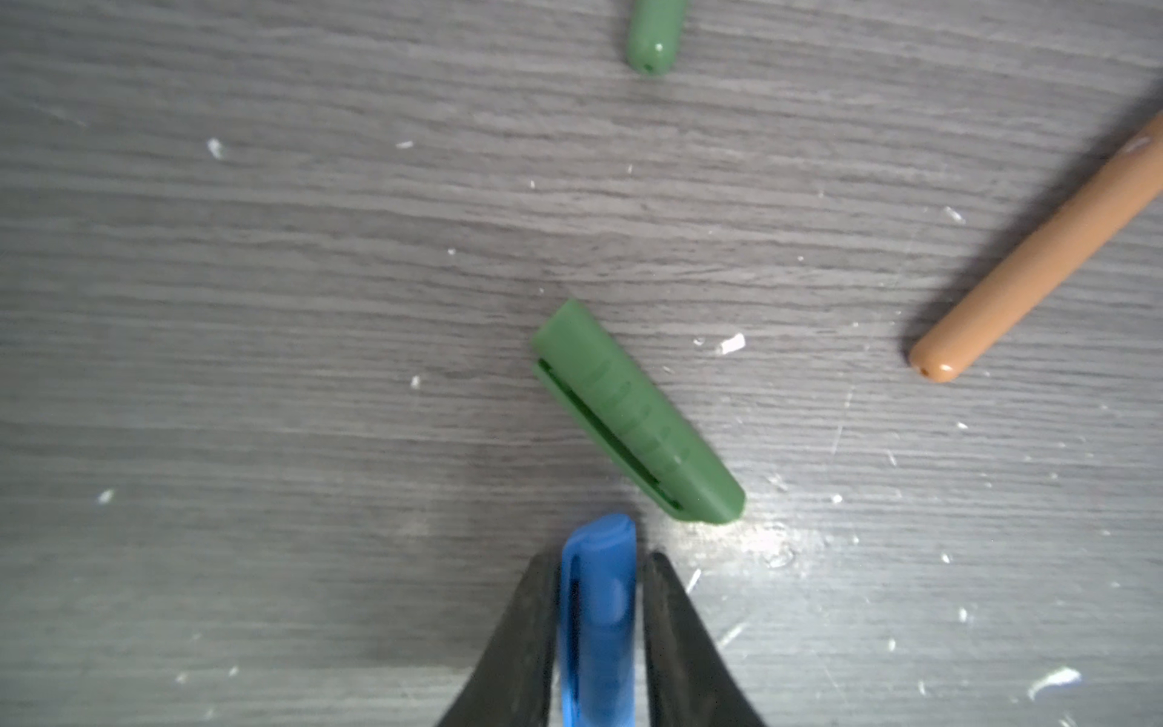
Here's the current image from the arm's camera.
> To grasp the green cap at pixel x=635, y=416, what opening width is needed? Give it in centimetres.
1.7 centimetres
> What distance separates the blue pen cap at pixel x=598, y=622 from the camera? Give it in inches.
3.1 inches
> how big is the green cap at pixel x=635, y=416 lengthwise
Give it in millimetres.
56 millimetres
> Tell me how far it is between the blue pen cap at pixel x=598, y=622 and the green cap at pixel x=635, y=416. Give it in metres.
0.038 metres
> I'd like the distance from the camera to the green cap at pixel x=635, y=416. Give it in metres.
0.083 metres
